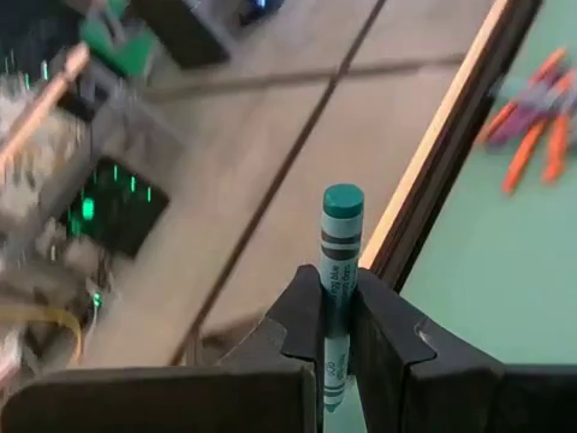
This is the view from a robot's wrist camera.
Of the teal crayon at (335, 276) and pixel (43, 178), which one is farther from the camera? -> pixel (43, 178)
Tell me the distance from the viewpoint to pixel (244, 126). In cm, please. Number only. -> 234.5
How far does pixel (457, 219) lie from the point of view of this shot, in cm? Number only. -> 25.9
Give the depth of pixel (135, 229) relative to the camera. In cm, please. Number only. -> 237.9
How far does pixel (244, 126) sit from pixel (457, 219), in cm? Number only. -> 218.5
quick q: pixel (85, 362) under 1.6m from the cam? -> no
